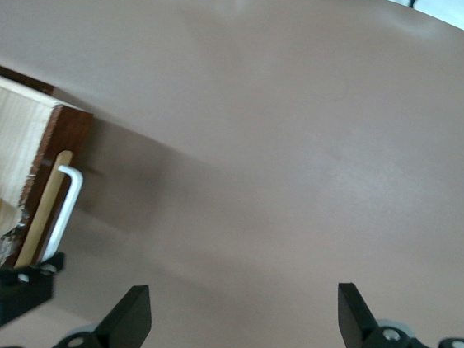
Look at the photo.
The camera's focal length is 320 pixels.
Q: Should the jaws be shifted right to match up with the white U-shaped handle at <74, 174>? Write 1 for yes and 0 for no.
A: 0
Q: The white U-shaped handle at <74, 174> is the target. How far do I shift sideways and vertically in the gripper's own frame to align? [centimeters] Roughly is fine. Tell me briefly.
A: You'd move 24cm to the left and 3cm up.
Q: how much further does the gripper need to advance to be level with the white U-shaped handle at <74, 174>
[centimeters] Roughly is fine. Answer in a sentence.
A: Projected onto the approach axis, the distance from the fingertips to the white U-shaped handle at <74, 174> comes to 27cm.
